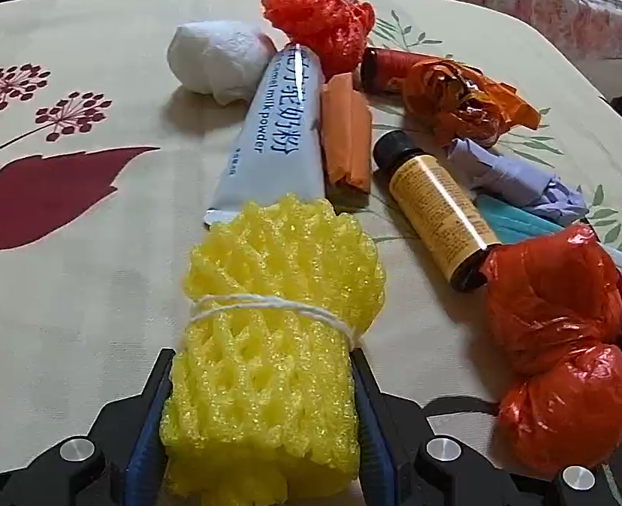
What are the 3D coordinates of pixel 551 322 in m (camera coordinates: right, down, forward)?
(0.071, 0.020, 0.123)

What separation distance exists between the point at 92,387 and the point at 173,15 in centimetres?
26.6

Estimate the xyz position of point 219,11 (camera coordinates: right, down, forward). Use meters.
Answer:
(-0.062, -0.172, 0.295)

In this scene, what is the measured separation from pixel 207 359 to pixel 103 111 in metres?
0.165

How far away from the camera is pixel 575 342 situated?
0.395ft

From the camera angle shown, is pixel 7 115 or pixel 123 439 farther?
pixel 7 115

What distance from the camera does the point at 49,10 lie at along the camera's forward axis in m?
0.289

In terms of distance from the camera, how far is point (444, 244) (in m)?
0.157

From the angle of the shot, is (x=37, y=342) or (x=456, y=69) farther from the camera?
(x=456, y=69)

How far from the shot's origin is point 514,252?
13.3cm

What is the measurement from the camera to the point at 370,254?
0.114 metres

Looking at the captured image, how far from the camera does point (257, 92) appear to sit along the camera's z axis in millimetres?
193

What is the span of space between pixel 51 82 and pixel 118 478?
232 mm

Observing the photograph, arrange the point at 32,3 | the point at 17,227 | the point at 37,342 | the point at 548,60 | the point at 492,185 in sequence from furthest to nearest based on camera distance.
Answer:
the point at 548,60 → the point at 32,3 → the point at 492,185 → the point at 17,227 → the point at 37,342

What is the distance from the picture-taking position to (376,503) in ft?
0.247

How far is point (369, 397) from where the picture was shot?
0.303 ft

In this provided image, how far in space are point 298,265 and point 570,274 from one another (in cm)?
8.1

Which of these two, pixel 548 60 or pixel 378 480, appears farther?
pixel 548 60

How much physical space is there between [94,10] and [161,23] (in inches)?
2.70

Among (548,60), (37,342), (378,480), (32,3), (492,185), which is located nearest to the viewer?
(378,480)

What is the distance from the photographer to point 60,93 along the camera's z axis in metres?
0.212

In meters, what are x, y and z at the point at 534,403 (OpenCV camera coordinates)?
(0.066, 0.043, 0.119)

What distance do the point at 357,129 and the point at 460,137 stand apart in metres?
0.054
